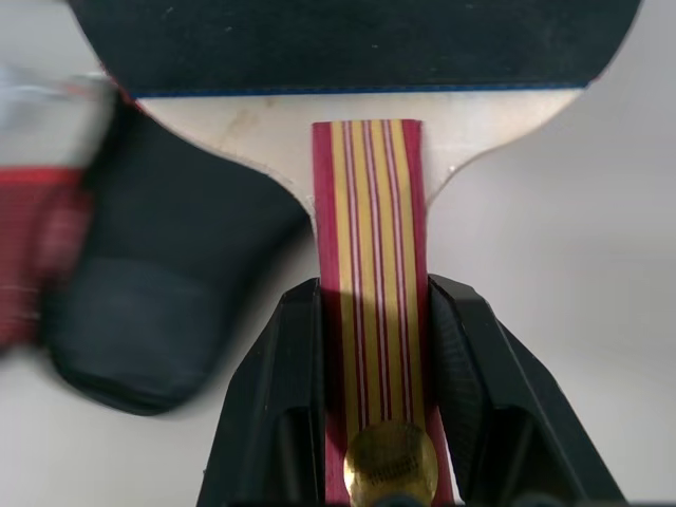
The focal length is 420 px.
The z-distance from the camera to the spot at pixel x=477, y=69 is 10.1 cm.
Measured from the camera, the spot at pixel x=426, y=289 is 8.7 cm away.
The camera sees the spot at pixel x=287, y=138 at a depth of 9.7 cm.
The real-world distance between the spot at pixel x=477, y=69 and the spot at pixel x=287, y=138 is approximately 4.9 cm.
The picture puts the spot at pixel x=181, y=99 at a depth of 9.9 cm.
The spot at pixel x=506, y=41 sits 9.9 cm from the camera.
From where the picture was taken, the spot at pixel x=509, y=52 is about 10.0 cm away.
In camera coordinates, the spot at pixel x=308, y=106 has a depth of 10.0 cm.
